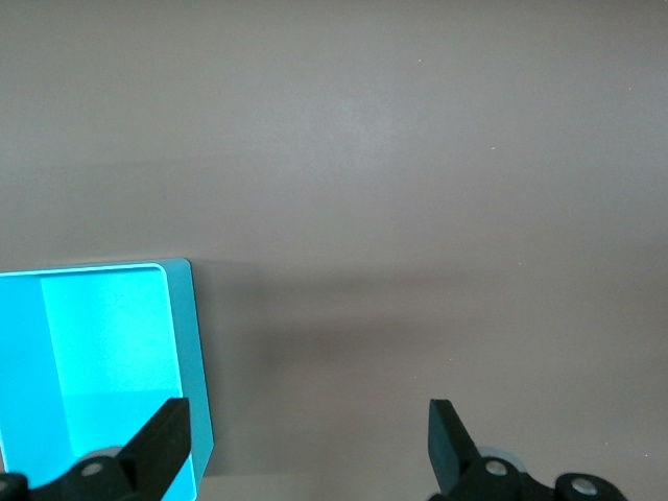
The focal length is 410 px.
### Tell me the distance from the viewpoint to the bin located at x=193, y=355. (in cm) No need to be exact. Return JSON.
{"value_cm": 56}

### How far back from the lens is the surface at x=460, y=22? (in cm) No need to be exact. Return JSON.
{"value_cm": 52}

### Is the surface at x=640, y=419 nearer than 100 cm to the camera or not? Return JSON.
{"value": true}

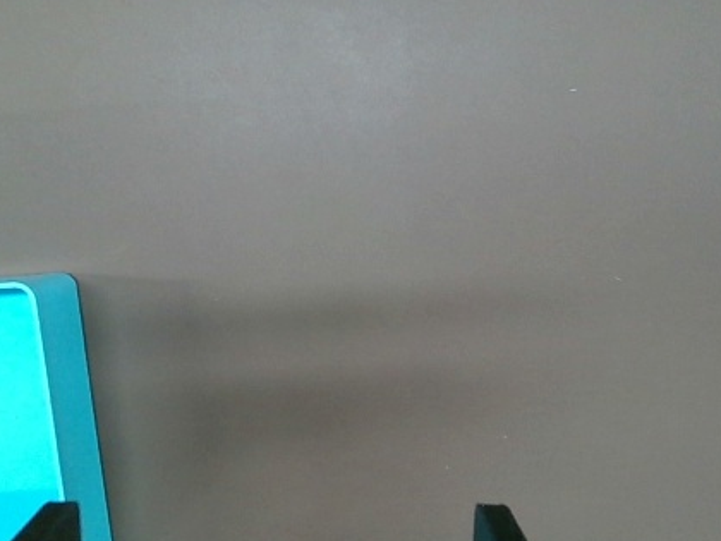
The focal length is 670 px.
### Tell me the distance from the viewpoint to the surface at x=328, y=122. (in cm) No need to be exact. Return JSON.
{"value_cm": 55}

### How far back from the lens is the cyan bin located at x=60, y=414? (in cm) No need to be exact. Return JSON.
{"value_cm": 50}

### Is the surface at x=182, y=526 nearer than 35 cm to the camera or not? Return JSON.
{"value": false}

